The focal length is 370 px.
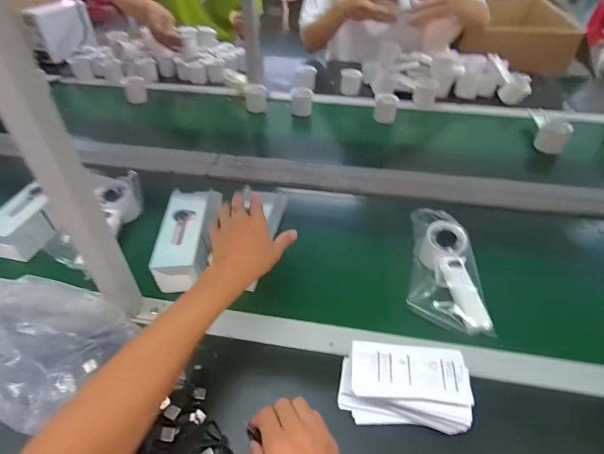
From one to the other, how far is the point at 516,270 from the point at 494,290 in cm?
4.9

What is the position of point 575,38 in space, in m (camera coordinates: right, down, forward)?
(0.845, -0.583, 1.140)

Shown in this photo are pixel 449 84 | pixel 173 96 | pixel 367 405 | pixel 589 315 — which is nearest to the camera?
pixel 367 405

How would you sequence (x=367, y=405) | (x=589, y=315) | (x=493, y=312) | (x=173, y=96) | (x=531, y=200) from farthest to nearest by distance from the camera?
1. (x=173, y=96)
2. (x=531, y=200)
3. (x=493, y=312)
4. (x=589, y=315)
5. (x=367, y=405)

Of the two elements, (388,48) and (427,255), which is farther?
(388,48)

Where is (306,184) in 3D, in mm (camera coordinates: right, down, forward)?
(10, -91, 799)

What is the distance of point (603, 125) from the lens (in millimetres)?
870

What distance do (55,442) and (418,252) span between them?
0.48 m

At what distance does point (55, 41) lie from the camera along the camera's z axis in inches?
49.37

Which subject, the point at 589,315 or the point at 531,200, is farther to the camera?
the point at 531,200

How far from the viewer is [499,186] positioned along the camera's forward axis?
787 millimetres

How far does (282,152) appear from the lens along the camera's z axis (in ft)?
3.48

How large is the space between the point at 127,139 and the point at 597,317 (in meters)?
1.31

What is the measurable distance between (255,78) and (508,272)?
79.2cm

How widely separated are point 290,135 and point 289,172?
27.3 cm

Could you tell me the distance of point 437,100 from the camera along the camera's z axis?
3.550ft

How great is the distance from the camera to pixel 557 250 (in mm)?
616

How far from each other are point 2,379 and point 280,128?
0.82 metres

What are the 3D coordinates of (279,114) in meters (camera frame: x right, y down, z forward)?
(-0.061, -0.309, 1.011)

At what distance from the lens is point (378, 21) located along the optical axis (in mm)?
1269

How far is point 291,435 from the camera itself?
33.7cm

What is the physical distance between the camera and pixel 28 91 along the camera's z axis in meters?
0.30

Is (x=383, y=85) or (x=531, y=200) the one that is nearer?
(x=531, y=200)
